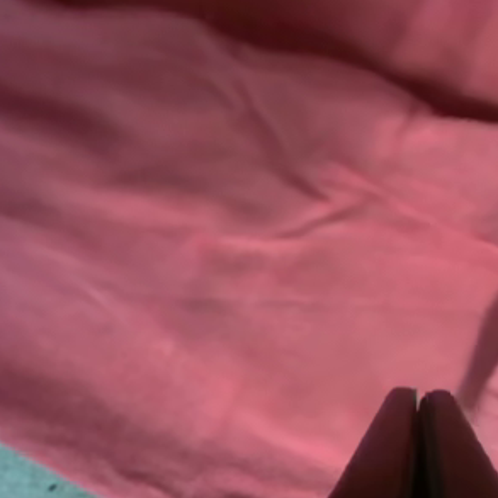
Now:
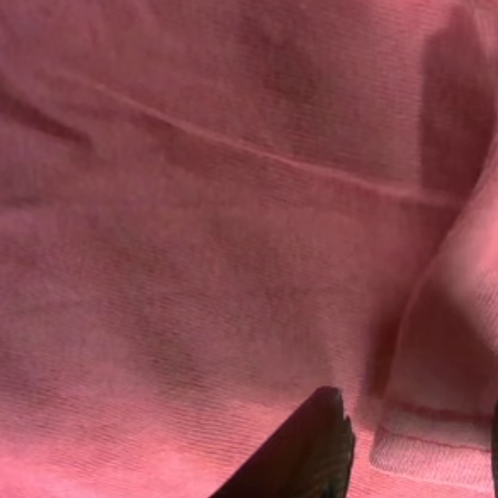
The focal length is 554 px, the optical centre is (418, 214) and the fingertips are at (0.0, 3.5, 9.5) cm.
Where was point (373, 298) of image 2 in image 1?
out of view
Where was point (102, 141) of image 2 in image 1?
[344, 206]
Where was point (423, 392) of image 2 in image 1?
out of view
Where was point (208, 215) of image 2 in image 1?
[400, 258]
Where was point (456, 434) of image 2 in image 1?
out of view
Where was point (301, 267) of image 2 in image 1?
[454, 299]
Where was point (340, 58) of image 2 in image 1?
out of view
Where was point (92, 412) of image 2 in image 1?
[295, 377]
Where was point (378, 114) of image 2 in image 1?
out of view
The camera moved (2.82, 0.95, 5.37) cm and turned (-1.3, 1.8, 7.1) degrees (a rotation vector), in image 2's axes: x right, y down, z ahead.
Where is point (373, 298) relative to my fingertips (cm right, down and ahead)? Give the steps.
In image 1: out of view, so can't triangulate
Estimated depth ≈ 10.0 cm
Right of the camera = (x - centre x) * depth / focal length = (373 - 418) * 10.0 / 554 = -0.8 cm
Down from the camera = (y - centre y) * depth / focal length = (298 - 214) * 10.0 / 554 = 1.5 cm
Offset = (right, down, depth) - fingertips = (-0.8, 1.5, 10.0) - (0.0, 3.5, 9.5) = (-0.8, -2.0, 0.5) cm
Is that point where the fingertips would close? maybe
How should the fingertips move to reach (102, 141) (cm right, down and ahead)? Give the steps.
In image 1: (344, 206)
Lens distortion: small
Without the rotation = (344, 206) rotated by (1.3, -1.8, -7.1) degrees = (325, 204)
Parallax in x = 325 - 102 = 223 px
Pixels from centre = 325 - 418 = -93 px
Depth = (focal length * move right - pixels from centre * move ahead) / parallax = (554 * 2.82 - (-93) * 5.37) / 223 = (1562.28 - (-499.41)) / 223 = 2061.69 / 223 = 9.2 cm
Right of the camera = (x - centre x) * depth / focal length = (102 - 418) * 9.2 / 554 = -5.2 cm
Down from the camera = (y - centre y) * depth / focal length = (141 - 214) * 9.2 / 554 = -1.2 cm
Offset = (right, down, depth) - fingertips = (-5.2, -1.2, 9.2) - (0.0, 3.5, 9.5) = (-5.2, -4.7, -0.3) cm
Is that point where the fingertips would close? no
